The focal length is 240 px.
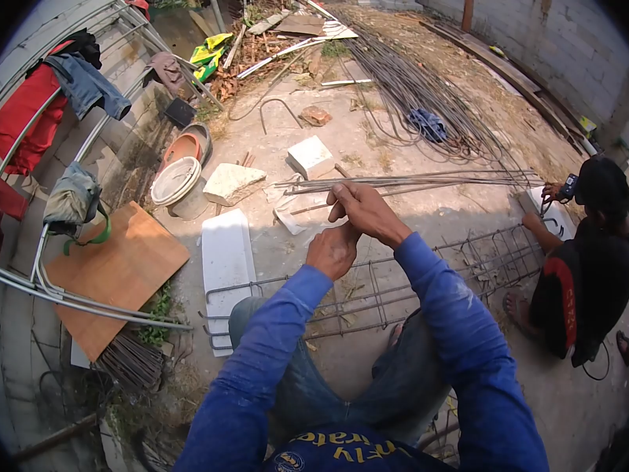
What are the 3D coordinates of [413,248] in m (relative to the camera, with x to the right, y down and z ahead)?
(0.140, 0.016, 0.320)

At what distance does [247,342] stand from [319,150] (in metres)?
0.964

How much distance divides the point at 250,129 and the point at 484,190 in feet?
4.612

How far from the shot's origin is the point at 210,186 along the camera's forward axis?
1.087 metres

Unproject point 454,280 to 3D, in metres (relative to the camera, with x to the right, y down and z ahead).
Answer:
(0.199, 0.061, 0.299)

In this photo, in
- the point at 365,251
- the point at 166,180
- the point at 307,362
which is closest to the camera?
the point at 307,362

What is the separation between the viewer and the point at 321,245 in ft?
1.399

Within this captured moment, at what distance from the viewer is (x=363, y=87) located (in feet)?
4.815

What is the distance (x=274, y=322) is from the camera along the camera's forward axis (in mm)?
360

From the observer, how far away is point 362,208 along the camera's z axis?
14.13 inches

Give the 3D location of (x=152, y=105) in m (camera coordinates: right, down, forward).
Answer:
(-1.123, -0.929, 1.217)

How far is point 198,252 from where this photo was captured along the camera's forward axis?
102.8cm

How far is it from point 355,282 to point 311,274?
0.532 m

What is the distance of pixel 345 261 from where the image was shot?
411 millimetres

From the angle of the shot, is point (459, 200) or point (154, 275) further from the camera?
point (459, 200)

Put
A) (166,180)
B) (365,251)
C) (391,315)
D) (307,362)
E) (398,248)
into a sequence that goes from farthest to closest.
(166,180), (365,251), (391,315), (307,362), (398,248)

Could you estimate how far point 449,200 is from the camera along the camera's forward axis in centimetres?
99.0

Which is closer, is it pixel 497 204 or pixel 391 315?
pixel 391 315

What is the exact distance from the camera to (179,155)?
1356 millimetres

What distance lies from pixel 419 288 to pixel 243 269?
689mm

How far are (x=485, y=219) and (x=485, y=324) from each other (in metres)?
0.902

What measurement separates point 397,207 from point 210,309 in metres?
0.875

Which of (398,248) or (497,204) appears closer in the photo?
(398,248)
